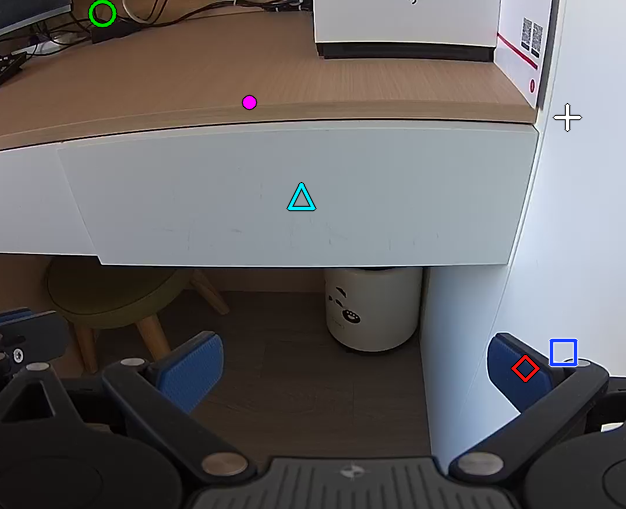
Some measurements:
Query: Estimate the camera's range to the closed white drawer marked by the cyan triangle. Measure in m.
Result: 0.399
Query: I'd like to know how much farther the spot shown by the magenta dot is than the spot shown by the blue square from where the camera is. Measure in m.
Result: 0.060
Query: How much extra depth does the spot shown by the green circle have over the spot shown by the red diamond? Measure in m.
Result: 0.720
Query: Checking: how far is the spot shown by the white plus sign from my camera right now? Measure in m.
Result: 0.279
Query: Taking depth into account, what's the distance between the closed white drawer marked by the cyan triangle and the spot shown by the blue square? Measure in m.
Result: 0.270
